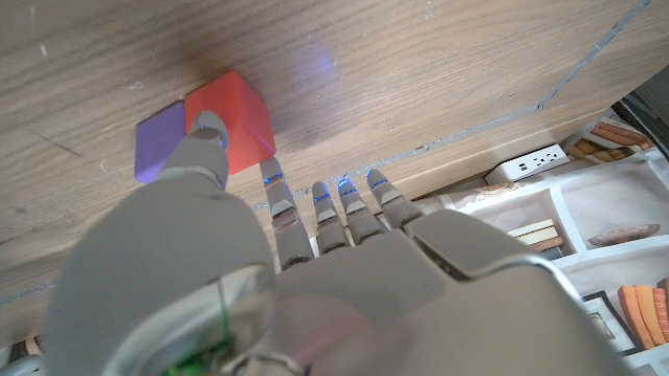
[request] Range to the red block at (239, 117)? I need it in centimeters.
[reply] Estimated at 13.0 cm.
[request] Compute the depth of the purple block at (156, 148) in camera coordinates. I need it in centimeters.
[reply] The purple block at (156, 148) sits about 13.7 cm away.
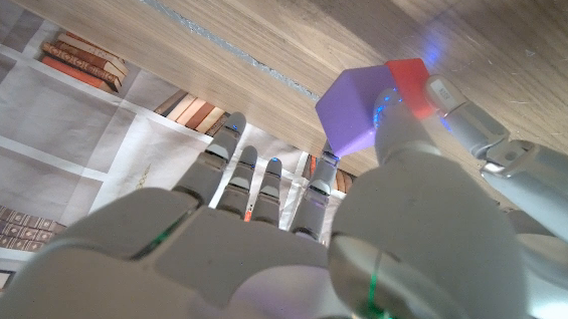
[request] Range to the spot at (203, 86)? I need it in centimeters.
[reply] Estimated at 46.7 cm.
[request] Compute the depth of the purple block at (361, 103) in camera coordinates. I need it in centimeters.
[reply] The purple block at (361, 103) sits about 13.3 cm away.
